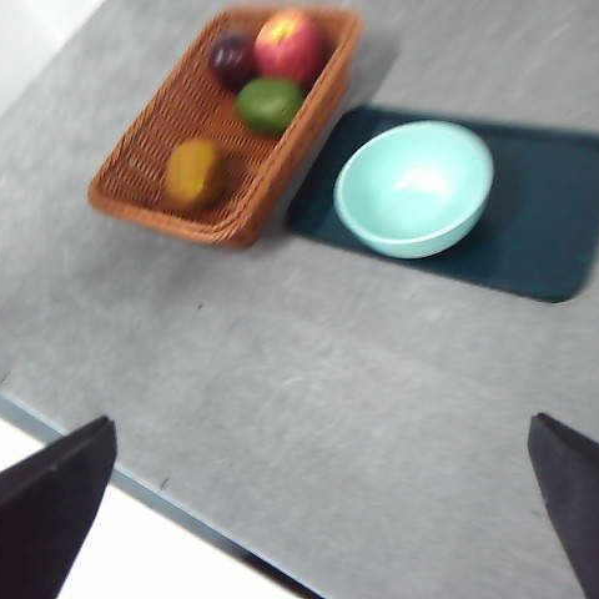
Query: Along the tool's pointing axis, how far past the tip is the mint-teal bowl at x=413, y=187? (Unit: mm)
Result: 388 millimetres more.
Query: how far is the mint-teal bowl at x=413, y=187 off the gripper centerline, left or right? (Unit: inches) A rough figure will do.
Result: 3 inches right.
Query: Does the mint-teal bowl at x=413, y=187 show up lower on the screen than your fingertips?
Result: No.
